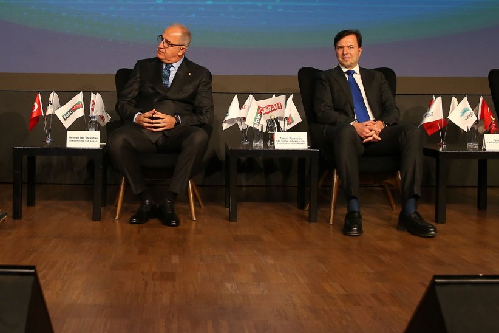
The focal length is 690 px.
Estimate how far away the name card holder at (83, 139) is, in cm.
422.7
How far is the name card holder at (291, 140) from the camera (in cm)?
426.6
